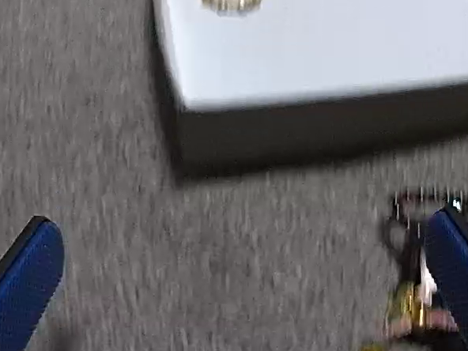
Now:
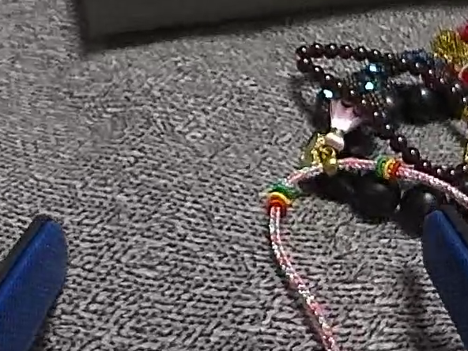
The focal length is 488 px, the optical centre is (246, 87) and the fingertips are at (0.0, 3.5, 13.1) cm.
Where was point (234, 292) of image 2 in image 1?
out of view
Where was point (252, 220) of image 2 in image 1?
out of view
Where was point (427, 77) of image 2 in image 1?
out of view
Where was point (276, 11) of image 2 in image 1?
[363, 143]
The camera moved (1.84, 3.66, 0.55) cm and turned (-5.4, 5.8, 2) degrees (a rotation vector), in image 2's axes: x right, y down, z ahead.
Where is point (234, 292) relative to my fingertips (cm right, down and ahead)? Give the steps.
In image 1: out of view, so can't triangulate
Depth by eye: about 11.5 cm
Right of the camera: about -0.3 cm
Down from the camera: about 5.2 cm
From the fingertips = (right, down, depth) - fingertips = (-0.3, 5.2, 11.5) - (0.0, 3.5, 13.1) = (-0.3, 1.7, -1.6) cm
Between the fingers? maybe
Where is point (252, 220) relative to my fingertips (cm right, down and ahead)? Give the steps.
In image 1: out of view, so can't triangulate
Depth by eye: about 13.4 cm
Right of the camera: about 0.2 cm
Down from the camera: about 3.8 cm
From the fingertips = (right, down, depth) - fingertips = (0.2, 3.8, 13.4) - (0.0, 3.5, 13.1) = (0.2, 0.3, 0.3) cm
Between the fingers? yes
